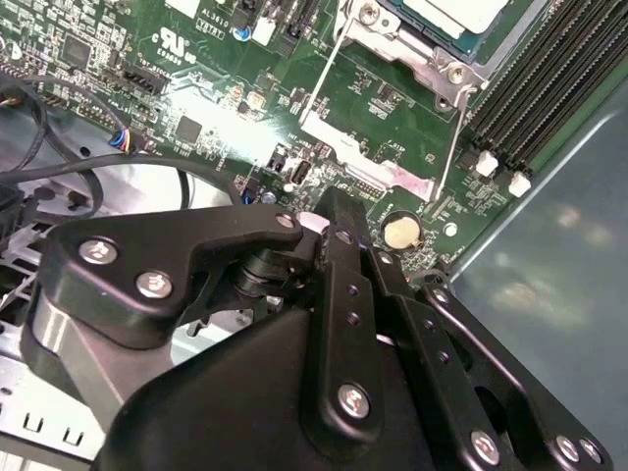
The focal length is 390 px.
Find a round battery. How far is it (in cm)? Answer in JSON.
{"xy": [399, 231], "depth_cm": 21.2}
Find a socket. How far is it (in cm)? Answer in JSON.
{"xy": [417, 59], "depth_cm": 17.0}
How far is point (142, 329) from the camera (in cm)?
6.8
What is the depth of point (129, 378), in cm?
6.6
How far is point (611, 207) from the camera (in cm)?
17.4
